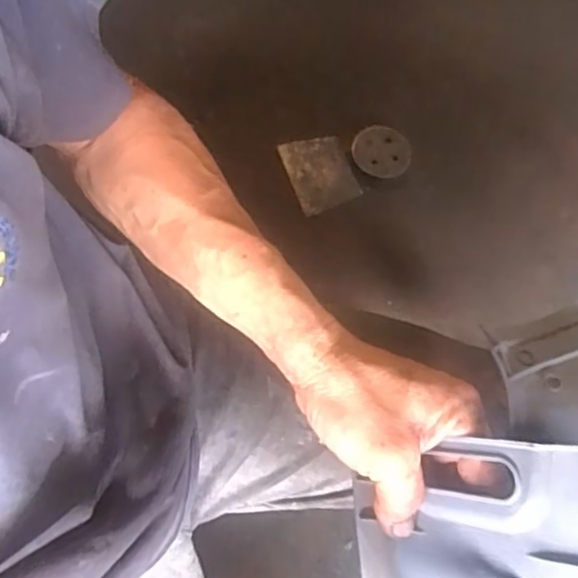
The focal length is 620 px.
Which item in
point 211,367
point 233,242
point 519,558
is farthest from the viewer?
point 211,367

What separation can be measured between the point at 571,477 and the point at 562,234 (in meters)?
0.610

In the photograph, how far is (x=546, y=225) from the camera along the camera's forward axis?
82.2 centimetres

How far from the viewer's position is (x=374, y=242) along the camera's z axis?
2.668ft

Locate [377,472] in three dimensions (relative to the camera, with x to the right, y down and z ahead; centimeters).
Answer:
(4.1, 8.5, 30.0)

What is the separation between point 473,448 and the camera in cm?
30.3

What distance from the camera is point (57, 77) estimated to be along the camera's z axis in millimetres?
291

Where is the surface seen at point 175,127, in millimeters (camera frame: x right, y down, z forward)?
(-69, -99, 372)

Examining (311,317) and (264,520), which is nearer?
(311,317)

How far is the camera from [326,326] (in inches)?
12.65

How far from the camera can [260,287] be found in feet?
1.096

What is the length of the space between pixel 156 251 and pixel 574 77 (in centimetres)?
79.3

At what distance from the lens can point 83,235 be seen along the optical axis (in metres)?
0.422

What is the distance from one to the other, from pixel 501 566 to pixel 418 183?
61.8cm

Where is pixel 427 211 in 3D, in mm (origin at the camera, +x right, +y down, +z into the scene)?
(186, -105, 830)

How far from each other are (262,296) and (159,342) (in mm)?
129

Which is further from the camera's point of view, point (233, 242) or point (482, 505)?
point (233, 242)

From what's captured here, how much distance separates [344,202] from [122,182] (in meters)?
0.506

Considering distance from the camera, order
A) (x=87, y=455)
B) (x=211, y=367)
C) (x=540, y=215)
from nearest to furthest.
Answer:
(x=87, y=455)
(x=211, y=367)
(x=540, y=215)

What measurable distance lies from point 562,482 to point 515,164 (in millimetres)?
664

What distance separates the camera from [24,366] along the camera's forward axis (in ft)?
1.051

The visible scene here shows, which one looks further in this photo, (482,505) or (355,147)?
(355,147)

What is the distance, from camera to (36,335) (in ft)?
1.042
